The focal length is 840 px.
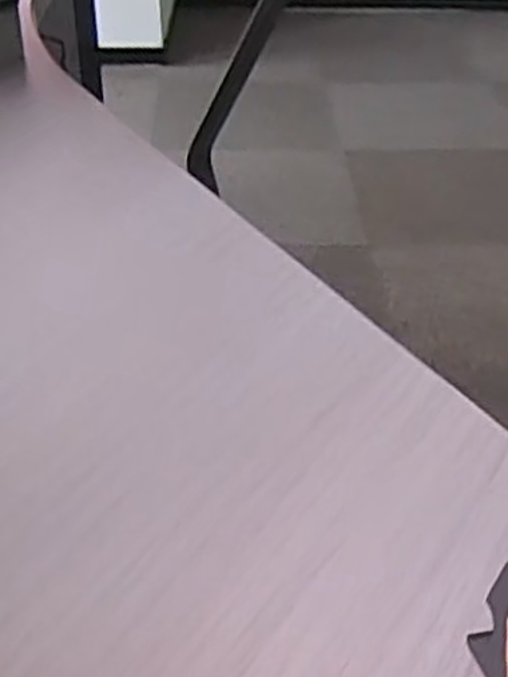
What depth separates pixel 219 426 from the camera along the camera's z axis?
0.789 feet

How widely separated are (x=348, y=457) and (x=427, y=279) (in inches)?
57.71

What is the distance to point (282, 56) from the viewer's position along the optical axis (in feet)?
8.938

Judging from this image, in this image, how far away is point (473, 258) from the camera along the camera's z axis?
5.813ft

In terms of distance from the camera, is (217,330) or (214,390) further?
(217,330)

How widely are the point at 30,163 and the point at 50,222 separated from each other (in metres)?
0.067

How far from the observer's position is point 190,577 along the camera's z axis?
194mm

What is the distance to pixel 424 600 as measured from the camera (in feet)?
0.626

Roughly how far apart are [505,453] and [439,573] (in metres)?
0.050

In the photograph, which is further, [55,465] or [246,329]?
[246,329]

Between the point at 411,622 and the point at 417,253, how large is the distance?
5.403ft

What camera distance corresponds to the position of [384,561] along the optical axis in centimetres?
20.1

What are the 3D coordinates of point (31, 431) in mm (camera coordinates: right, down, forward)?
(-63, 27, 237)

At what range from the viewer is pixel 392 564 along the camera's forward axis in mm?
201

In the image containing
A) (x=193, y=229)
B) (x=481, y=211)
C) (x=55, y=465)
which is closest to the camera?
(x=55, y=465)

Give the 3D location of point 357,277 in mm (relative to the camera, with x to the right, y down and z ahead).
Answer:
(198, -111, 1652)

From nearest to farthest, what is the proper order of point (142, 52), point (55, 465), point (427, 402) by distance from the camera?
1. point (55, 465)
2. point (427, 402)
3. point (142, 52)

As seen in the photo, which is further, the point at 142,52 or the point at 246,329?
the point at 142,52

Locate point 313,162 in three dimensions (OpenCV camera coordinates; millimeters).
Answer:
(145, -420, 2174)

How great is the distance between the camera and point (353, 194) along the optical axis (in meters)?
2.011

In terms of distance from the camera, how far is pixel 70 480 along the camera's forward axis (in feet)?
0.723

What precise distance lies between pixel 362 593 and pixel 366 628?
0.036 ft

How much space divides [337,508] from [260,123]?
2.207 metres
